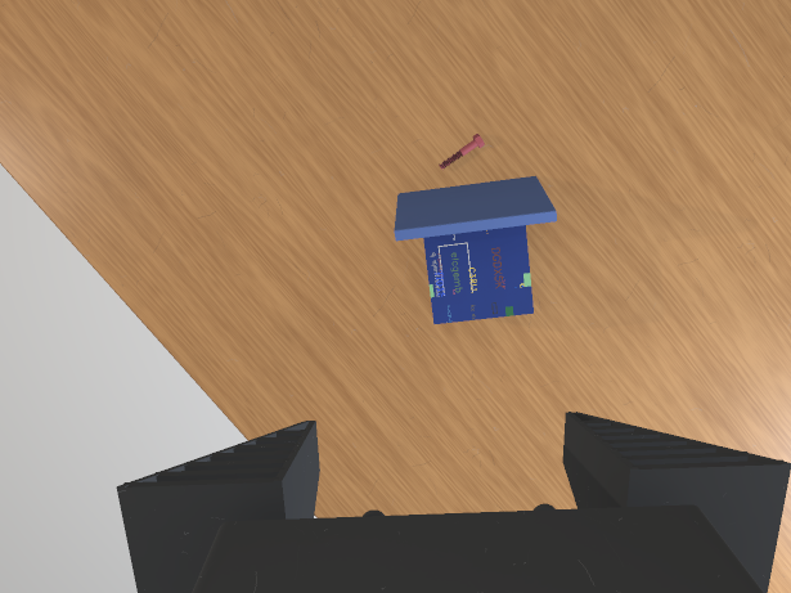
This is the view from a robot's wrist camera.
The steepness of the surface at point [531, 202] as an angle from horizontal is 71°.
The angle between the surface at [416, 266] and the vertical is 90°.
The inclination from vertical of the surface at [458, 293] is 90°.
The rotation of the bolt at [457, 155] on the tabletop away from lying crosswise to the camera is 35°.
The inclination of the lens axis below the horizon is 80°.
